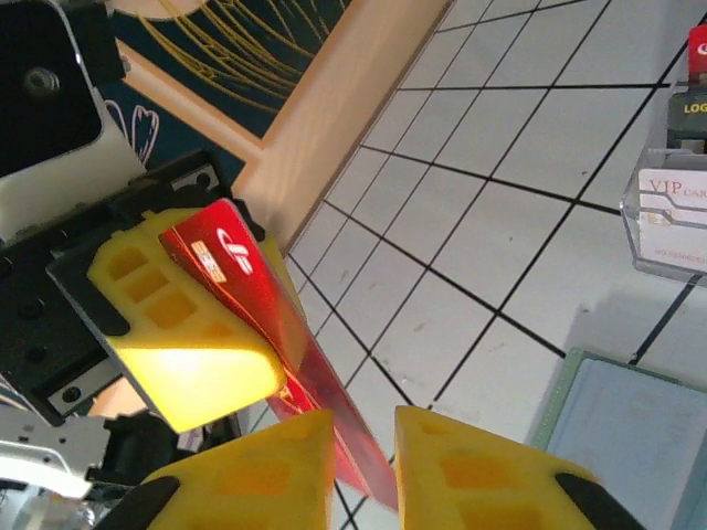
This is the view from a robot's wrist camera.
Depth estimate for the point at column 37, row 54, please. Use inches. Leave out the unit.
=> 4.5
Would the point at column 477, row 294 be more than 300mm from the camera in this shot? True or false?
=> true
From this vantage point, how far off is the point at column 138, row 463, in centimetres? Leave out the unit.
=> 42.3
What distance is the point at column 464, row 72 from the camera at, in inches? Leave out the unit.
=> 20.9
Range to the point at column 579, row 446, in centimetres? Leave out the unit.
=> 23.4
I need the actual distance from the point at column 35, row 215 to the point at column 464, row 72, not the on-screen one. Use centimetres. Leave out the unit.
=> 51.3
